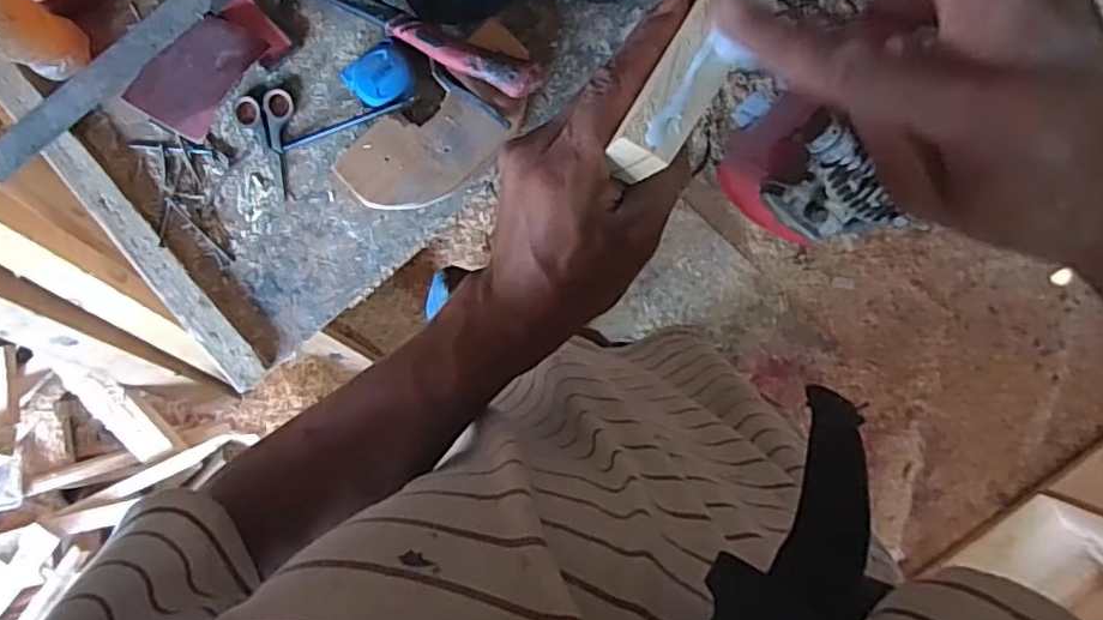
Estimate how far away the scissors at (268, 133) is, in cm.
68.1
